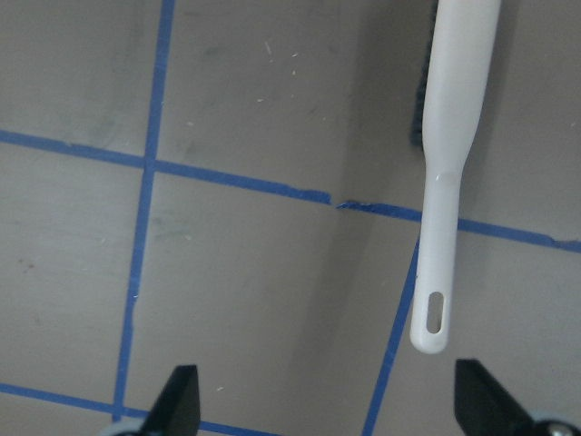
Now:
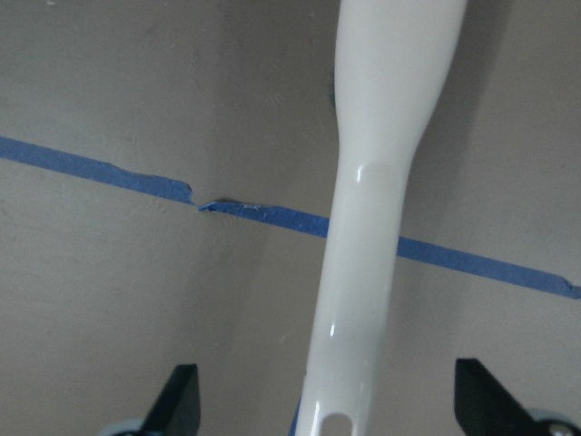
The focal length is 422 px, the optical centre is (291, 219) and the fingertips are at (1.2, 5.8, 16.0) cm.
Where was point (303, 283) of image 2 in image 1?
[395, 248]
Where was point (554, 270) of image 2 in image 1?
[543, 231]
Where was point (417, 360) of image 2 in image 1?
[464, 294]
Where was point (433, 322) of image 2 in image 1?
[473, 268]
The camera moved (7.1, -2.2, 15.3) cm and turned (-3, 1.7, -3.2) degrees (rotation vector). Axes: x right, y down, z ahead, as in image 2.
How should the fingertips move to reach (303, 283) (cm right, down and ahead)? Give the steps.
Match in image 1: (395, 248)
Lens distortion: small
Without the rotation = (395, 248) rotated by (3, -1.7, 3.2) degrees = (380, 231)
Disparity in x = 380 - 303 = 77 px
Pixels from centre = 380 - 291 = 89 px
Depth = (focal length · move right - pixels from centre · move ahead) / disparity = (422 · 7.1 - 89 · 15.3) / 77 = (2996.2 - 1361.7) / 77 = 1634.5 / 77 = 21.2 cm
Right of the camera = (x - centre x) · depth / focal length = (303 - 291) · 21.2 / 422 = 0.6 cm
Down from the camera = (y - centre y) · depth / focal length = (283 - 219) · 21.2 / 422 = 3.2 cm
From the fingertips = (right, down, depth) - fingertips = (0.6, 3.2, 21.2) - (1.2, 5.8, 16.0) = (-0.6, -2.6, 5.2) cm
Is that point where the fingertips would close? no
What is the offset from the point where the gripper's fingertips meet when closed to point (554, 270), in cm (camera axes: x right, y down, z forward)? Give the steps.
Match in image 1: (543, 231)
Lens distortion: small
Without the rotation = (543, 231) rotated by (3, -1.7, 3.2) degrees = (526, 222)
Disparity in y = 222 - 270 = -48 px
Pixels from centre = 222 - 219 = 3 px
Depth = (focal length · move down - pixels from centre · move ahead) / disparity = (422 · (-2.2) - 3 · 15.3) / (-48) = (-928.4 - 45.9) / (-48) = -974.3 / (-48) = 20.3 cm
Right of the camera = (x - centre x) · depth / focal length = (554 - 291) · 20.3 / 422 = 12.7 cm
Down from the camera = (y - centre y) · depth / focal length = (270 - 219) · 20.3 / 422 = 2.5 cm
From the fingertips = (right, down, depth) - fingertips = (12.7, 2.5, 20.3) - (1.2, 5.8, 16.0) = (11.5, -3.3, 4.3) cm
Is that point where the fingertips would close? no
